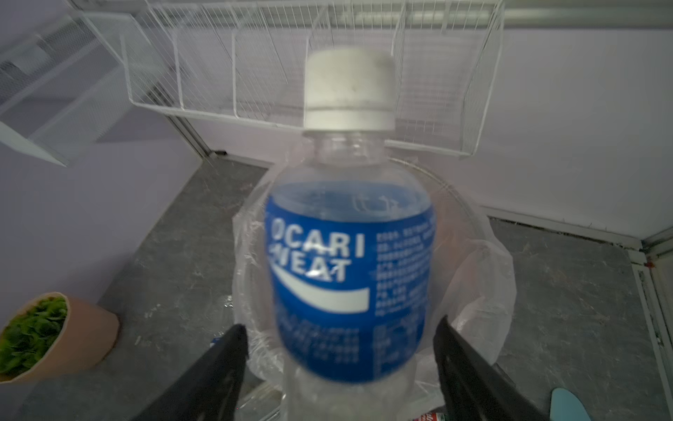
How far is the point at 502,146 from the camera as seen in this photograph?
443mm

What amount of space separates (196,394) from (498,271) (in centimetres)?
25.5

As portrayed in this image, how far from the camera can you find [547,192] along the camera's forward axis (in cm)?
49.1

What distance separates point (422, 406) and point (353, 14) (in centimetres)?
43.1

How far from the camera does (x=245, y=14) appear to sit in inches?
15.22

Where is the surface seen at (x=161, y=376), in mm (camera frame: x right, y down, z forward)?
(-359, 327, 474)

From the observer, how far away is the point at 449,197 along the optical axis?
0.925 ft

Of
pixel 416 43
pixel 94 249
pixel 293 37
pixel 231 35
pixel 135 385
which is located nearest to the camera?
pixel 416 43

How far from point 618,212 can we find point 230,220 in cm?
88.1

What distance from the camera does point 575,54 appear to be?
11.96 inches

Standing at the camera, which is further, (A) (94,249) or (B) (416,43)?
(A) (94,249)

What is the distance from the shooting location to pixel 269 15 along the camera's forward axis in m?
0.376

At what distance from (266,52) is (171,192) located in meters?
0.530

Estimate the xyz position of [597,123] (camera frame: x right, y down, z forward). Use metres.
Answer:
(0.392, -0.113, 0.359)

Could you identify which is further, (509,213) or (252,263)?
(509,213)

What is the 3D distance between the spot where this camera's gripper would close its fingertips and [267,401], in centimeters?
46.3

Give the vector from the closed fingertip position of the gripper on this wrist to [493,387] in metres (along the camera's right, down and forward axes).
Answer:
(0.041, -0.006, -0.034)

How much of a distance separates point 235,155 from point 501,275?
30.42 inches

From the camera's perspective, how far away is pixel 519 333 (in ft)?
1.432

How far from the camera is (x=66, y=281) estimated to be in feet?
1.824

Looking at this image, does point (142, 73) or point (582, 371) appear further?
point (142, 73)

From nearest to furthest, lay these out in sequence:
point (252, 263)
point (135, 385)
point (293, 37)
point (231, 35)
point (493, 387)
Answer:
1. point (493, 387)
2. point (252, 263)
3. point (293, 37)
4. point (231, 35)
5. point (135, 385)

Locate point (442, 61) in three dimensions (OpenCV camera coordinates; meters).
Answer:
(0.154, -0.198, 0.355)

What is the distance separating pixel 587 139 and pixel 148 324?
91.8 cm

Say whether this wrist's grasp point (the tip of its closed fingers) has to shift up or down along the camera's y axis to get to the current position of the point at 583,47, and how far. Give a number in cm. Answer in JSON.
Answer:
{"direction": "up", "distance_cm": 23.3}

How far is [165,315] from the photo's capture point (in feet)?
1.758

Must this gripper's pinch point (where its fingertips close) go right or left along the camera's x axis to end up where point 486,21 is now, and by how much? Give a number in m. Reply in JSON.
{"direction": "right", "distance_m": 0.185}
